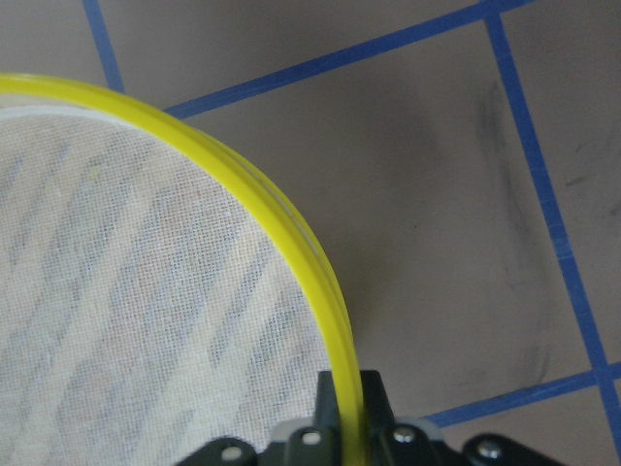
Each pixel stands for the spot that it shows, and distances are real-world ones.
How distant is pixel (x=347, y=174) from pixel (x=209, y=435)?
about 17.3 cm
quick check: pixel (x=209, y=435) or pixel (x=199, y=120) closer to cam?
pixel (x=209, y=435)
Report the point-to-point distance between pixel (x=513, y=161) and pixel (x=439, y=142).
about 4.7 cm
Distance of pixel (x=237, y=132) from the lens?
about 28.7 cm
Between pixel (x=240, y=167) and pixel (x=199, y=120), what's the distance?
about 17.8 cm
